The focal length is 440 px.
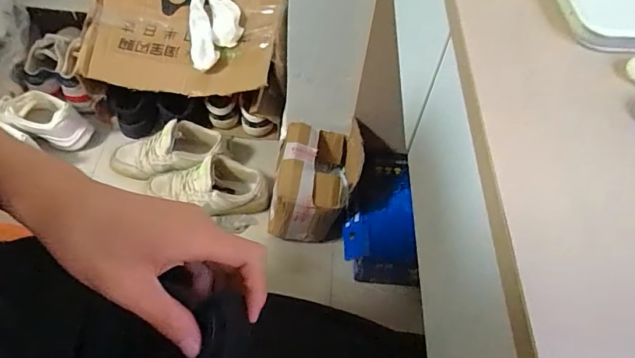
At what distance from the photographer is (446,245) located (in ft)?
1.289

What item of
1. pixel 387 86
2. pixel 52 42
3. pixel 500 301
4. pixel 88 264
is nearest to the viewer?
pixel 88 264

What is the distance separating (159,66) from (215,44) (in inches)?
5.39

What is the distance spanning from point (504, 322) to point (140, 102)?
97.3 cm

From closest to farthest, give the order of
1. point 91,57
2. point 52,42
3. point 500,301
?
1. point 500,301
2. point 91,57
3. point 52,42

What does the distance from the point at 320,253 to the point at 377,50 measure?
464mm

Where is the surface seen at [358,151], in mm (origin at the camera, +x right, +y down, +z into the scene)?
(90, -59, 959)

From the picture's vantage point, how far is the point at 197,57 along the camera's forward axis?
3.323 ft

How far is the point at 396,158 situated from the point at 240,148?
409 mm

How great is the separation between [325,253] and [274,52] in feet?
1.553

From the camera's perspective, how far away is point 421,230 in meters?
0.405

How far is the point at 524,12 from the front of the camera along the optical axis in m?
0.321

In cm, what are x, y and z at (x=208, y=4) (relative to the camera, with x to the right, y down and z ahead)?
(-25.6, -40.9, 102.6)

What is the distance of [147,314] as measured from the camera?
0.246 meters

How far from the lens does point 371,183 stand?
99.6 cm

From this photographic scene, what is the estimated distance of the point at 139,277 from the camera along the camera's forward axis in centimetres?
24.2

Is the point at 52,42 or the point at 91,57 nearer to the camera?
the point at 91,57

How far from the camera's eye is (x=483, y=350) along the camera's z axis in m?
0.362

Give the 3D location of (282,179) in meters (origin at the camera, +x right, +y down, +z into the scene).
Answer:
(-0.071, 0.001, 0.884)

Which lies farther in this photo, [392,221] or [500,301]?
[392,221]

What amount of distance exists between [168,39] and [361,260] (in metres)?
0.672

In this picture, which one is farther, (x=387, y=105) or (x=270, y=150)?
(x=270, y=150)

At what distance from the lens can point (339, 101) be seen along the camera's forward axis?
0.931 meters
